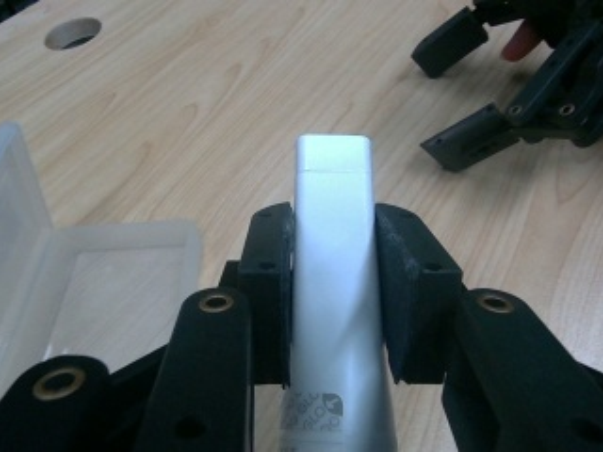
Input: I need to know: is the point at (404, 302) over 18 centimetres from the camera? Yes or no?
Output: No.
